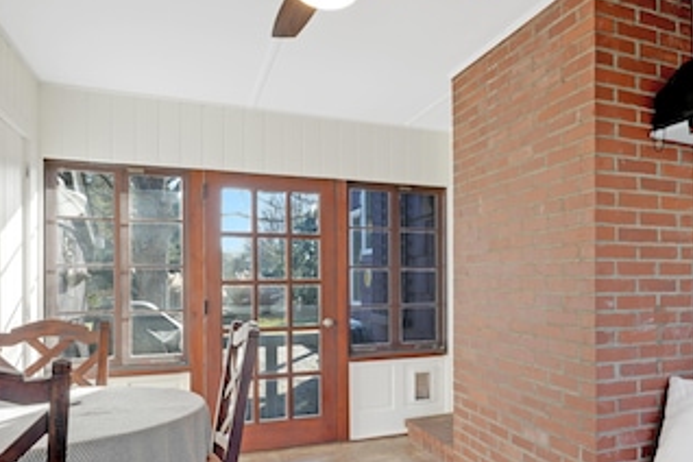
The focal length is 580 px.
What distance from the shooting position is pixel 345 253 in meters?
4.54

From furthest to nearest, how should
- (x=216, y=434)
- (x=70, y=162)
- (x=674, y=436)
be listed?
(x=70, y=162), (x=216, y=434), (x=674, y=436)

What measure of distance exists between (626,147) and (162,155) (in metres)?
3.13

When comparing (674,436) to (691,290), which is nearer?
(674,436)

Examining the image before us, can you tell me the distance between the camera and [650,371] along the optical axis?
7.20 feet

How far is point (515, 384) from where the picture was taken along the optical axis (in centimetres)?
268

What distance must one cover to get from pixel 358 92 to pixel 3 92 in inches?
74.6

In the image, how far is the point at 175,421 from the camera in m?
2.03

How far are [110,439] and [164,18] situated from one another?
6.70 feet

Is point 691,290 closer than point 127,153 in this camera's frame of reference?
Yes

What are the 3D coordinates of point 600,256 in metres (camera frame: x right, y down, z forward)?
(1.03, 0.10, 2.17)

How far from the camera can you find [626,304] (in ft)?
7.17

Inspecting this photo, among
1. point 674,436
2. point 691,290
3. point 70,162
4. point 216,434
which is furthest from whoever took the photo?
point 70,162

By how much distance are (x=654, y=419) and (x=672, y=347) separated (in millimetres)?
319

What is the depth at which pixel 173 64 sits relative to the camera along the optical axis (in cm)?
368

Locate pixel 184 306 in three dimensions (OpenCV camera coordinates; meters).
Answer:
(-1.07, 0.54, 4.30)

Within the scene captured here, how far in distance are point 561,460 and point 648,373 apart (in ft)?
1.74

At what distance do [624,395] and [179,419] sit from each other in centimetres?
168

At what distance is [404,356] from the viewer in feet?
14.9

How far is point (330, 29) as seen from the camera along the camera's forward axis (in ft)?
9.91

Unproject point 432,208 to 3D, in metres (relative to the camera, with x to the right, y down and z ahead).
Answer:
(0.74, -0.18, 4.79)

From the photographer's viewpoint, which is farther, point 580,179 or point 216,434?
point 216,434

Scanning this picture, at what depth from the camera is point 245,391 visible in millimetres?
2447
